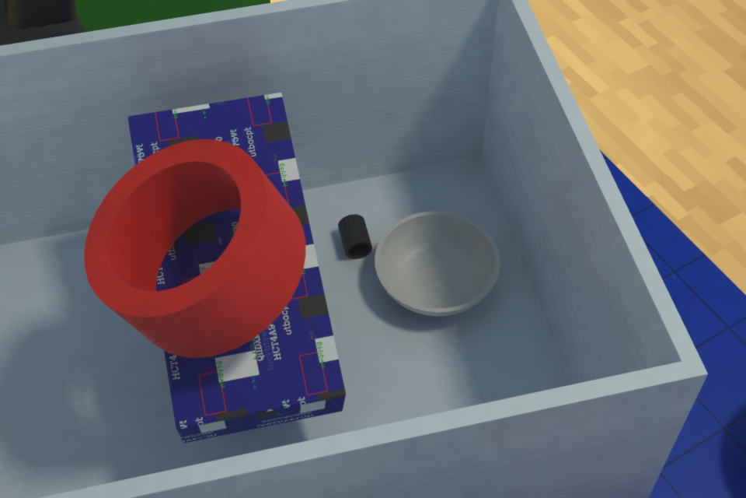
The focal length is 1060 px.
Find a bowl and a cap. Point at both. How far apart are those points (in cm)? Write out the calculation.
Bowl: at (437, 263), depth ≈ 72.1 cm
Cap: at (354, 236), depth ≈ 71.7 cm
Offset in the image plane ≈ 5.9 cm
Depth offset = 72.1 − 71.7 = 0.4 cm
Distance = √(offset in the image plane² + depth offset²) = √(5.9² + 0.4²) = 5.9 cm
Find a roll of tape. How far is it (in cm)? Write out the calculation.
Pixel: (162, 216)
Opposite edges: (129, 170), (258, 333)
Size in pixels = √((258 − 129)² + (333 − 170)²) = 208 px
Actual size ≈ 11.3 cm
Depth = focal length × actual size ÷ size in pixels = 1060 × 11.3 ÷ 208 = 57.6 cm
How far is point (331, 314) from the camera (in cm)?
70.2
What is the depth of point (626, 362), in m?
0.558
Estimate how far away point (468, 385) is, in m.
0.669
